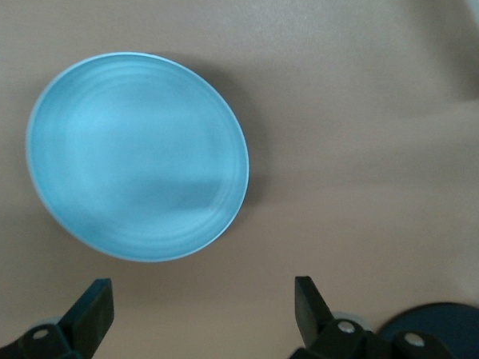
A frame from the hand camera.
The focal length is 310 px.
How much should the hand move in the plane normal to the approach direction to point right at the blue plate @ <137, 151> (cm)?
left by 7.2, up by 6.0
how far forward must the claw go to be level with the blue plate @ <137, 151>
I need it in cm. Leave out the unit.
14.1
